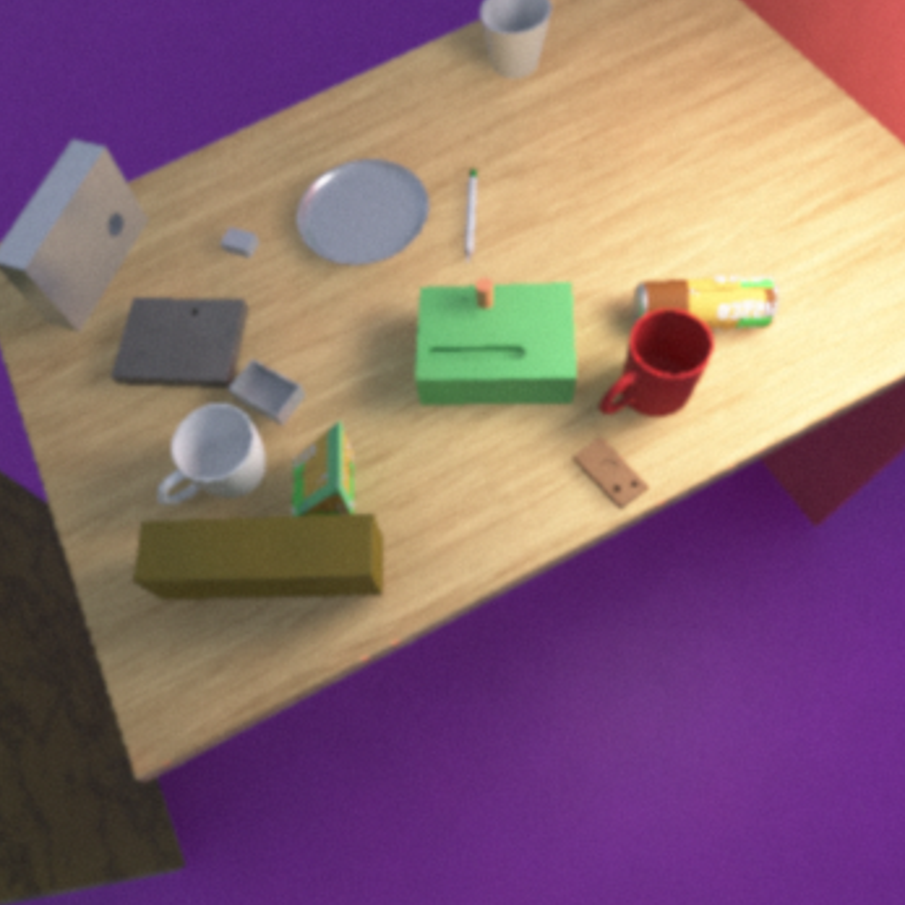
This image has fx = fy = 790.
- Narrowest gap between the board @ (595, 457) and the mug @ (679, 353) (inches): 0.9
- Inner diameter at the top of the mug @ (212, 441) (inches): 3.2
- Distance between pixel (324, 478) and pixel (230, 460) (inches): 5.2
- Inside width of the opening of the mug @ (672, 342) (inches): 2.8
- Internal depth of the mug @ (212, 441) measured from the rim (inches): 2.4
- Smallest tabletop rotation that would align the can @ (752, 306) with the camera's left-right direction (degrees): 1
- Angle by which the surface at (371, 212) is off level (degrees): 0
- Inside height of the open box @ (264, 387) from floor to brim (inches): 0.8
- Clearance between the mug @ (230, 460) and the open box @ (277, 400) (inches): 1.1
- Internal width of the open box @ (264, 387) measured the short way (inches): 1.6
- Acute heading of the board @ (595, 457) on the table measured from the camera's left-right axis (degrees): 52
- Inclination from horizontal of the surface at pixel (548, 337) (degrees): 0
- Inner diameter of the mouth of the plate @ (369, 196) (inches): 6.2
